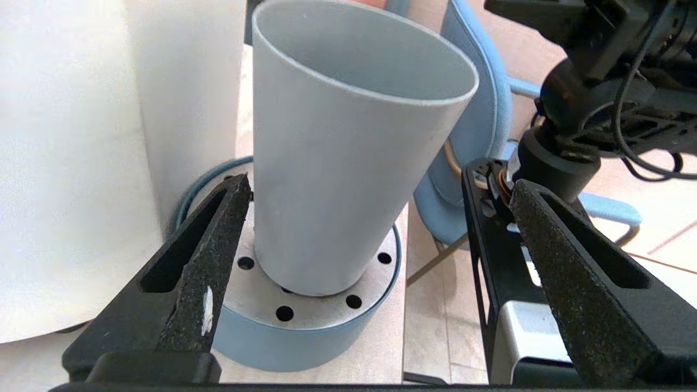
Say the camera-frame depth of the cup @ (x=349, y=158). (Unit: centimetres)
The cup @ (x=349, y=158) is at a depth of 11.2 cm.
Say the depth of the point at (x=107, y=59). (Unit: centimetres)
The point at (x=107, y=59) is at a depth of 10.6 cm.
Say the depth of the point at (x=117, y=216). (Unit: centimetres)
The point at (x=117, y=216) is at a depth of 14.5 cm.
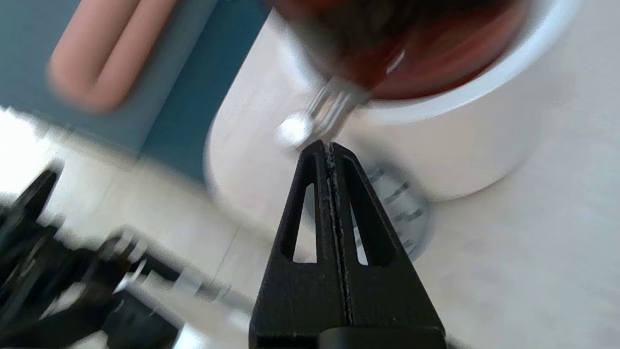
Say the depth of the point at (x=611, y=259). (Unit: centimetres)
The point at (x=611, y=259) is at a depth of 35.3 cm.
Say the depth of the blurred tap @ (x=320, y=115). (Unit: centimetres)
The blurred tap @ (x=320, y=115) is at a depth of 24.4 cm.
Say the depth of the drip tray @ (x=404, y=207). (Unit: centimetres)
The drip tray @ (x=404, y=207) is at a depth of 40.4 cm.
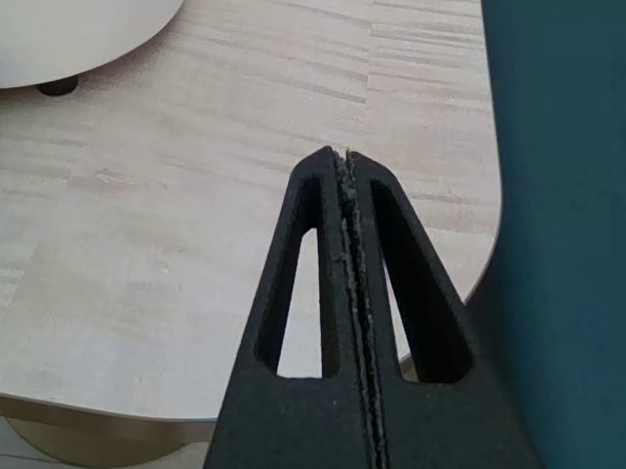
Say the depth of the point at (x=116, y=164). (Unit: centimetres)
The point at (x=116, y=164) is at a depth of 30.6 cm.
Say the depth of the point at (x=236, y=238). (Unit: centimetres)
The point at (x=236, y=238) is at a depth of 29.0 cm.
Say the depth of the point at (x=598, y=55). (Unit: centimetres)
The point at (x=598, y=55) is at a depth of 86.7 cm.
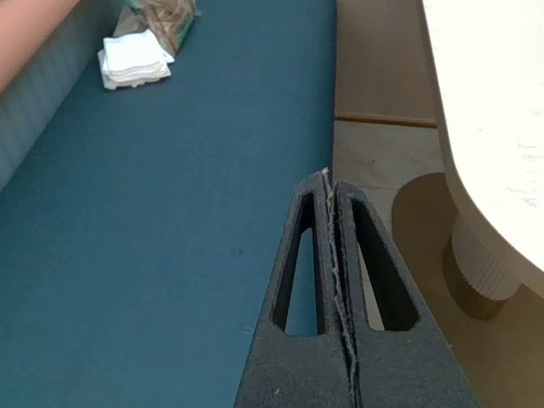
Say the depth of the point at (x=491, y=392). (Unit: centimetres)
The point at (x=491, y=392) is at a depth of 97.5 cm.
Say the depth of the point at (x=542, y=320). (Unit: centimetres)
The point at (x=542, y=320) is at a depth of 108.1 cm.
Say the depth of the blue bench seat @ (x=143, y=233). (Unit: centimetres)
The blue bench seat @ (x=143, y=233) is at a depth of 71.4 cm.
